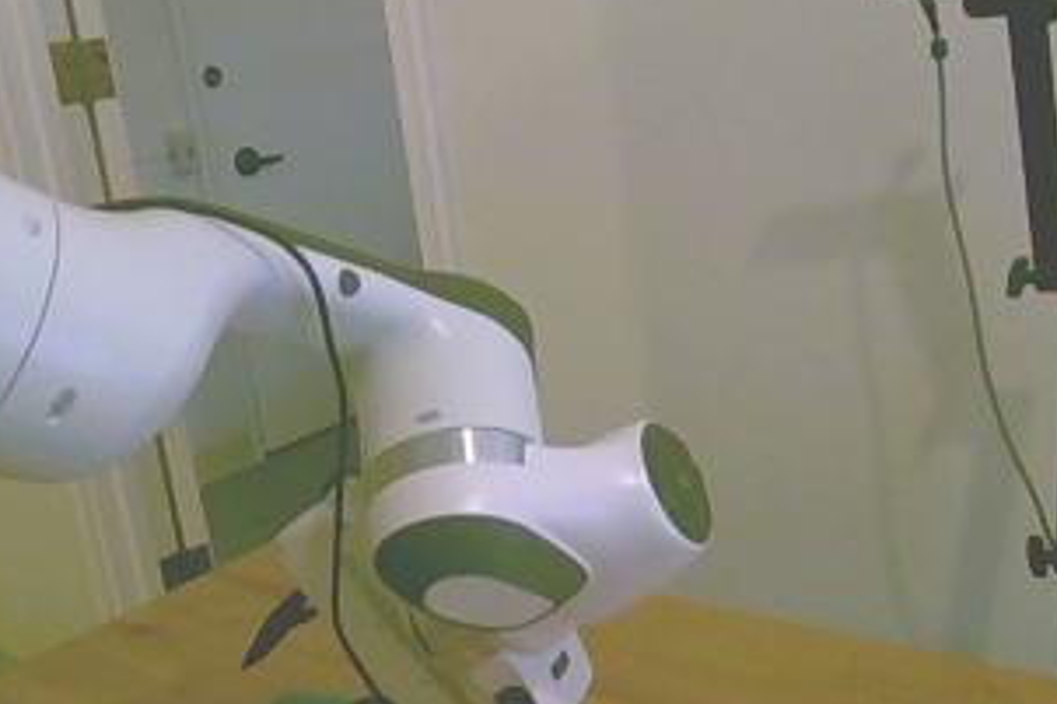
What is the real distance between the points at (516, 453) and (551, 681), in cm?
18.0
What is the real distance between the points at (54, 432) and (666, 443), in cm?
32.1
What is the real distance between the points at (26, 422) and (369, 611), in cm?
35.7
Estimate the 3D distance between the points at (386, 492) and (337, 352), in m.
0.085
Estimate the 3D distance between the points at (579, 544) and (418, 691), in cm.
20.2
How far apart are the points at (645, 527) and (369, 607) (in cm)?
21.1
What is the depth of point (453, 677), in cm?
81.6
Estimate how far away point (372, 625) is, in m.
0.824
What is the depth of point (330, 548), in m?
0.814
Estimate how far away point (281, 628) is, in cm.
86.9
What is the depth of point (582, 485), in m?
0.678
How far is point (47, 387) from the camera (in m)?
0.493
